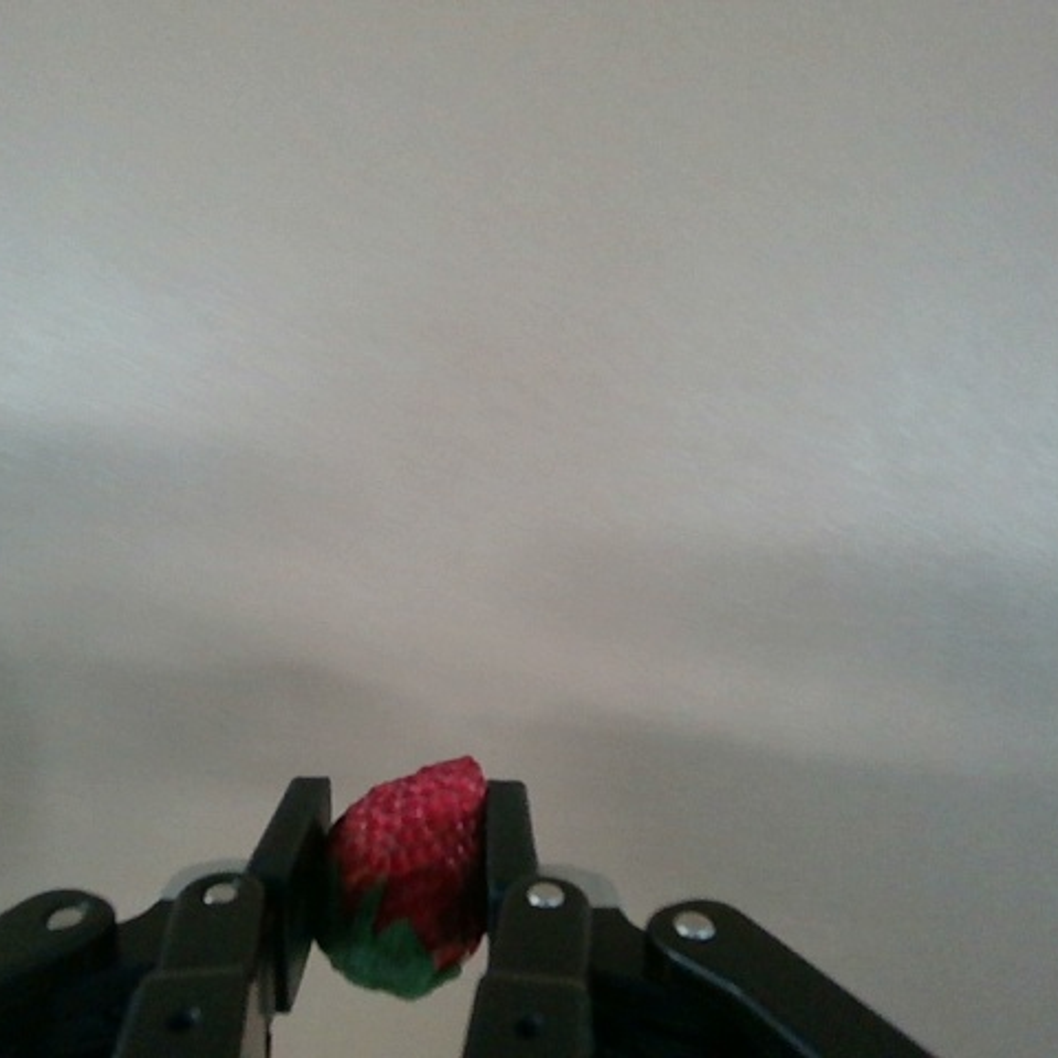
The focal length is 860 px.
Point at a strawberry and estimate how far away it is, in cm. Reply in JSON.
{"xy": [404, 854], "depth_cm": 13.4}
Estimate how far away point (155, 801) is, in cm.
24.9
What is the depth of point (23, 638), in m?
0.248
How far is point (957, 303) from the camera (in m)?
0.227
